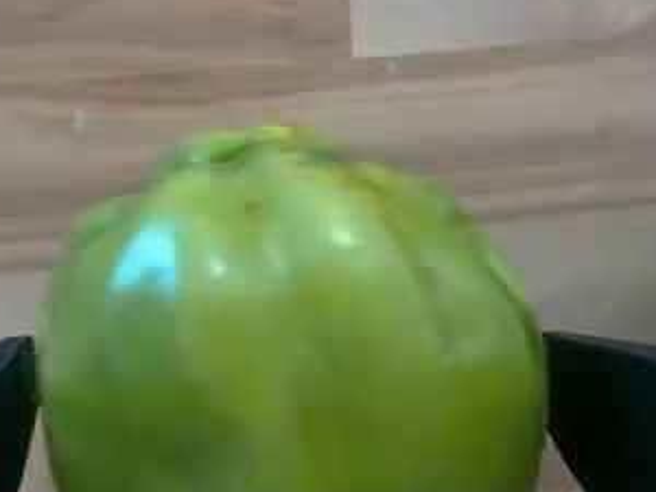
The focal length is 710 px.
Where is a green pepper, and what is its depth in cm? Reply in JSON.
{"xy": [291, 403], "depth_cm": 8.1}
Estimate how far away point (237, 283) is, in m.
0.082
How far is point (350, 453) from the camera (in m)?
0.082
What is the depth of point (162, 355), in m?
0.081
